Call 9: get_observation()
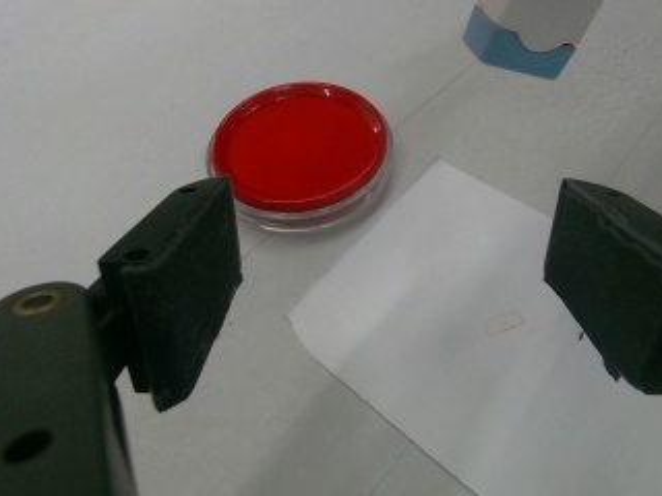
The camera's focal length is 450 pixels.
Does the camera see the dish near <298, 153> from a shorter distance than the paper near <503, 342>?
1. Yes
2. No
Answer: 2.
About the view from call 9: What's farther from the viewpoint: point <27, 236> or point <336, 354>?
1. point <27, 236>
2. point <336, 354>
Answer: 1.
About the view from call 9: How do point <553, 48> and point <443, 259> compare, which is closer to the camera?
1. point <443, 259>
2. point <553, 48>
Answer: 2.
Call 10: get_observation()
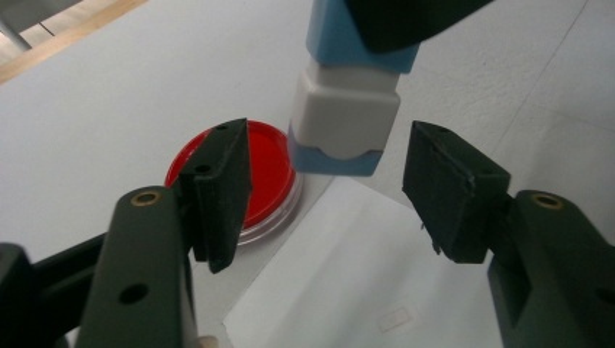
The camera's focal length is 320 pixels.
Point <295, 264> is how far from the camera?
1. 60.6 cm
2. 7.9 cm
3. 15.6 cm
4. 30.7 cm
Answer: 3.
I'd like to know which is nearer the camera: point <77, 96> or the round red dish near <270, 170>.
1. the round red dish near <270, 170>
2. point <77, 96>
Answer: 1.
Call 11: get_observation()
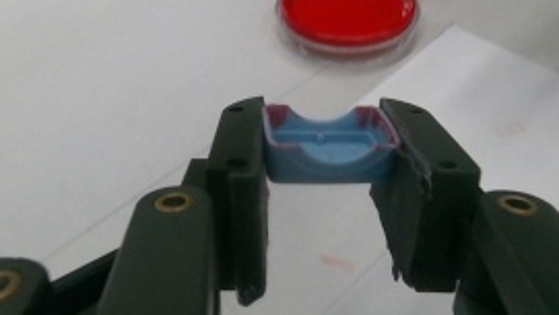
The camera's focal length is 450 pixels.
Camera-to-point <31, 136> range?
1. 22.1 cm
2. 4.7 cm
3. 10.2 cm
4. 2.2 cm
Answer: 1.
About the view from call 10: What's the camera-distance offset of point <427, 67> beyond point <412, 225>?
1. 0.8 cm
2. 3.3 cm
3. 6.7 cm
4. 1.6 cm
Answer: 3.
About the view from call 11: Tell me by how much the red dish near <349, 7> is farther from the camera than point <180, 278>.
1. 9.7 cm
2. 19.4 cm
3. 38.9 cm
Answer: 2.
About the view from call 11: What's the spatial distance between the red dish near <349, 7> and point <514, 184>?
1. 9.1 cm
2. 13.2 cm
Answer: 2.
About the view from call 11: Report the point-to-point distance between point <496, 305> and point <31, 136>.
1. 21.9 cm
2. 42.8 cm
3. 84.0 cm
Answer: 1.
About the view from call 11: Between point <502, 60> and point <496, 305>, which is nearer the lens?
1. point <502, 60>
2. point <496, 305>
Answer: 2.
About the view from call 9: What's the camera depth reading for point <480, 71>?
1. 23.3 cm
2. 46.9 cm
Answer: 1.
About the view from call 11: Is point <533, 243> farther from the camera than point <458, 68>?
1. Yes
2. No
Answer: 2.
